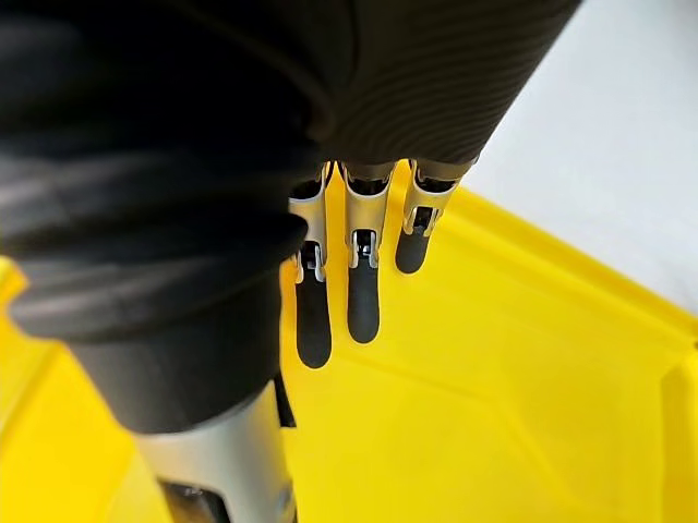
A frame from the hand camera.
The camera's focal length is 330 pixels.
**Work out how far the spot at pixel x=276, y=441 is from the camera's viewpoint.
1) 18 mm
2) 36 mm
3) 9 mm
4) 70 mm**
4

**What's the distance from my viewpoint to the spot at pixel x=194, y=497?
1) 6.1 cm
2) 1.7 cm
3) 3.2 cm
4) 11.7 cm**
1

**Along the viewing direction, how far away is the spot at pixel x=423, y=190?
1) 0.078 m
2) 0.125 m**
2

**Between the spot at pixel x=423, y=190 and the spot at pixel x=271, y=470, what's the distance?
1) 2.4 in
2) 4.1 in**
2

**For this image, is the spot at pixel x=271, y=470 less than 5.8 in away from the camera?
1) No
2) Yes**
2

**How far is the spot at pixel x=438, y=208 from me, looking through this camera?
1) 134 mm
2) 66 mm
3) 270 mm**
1

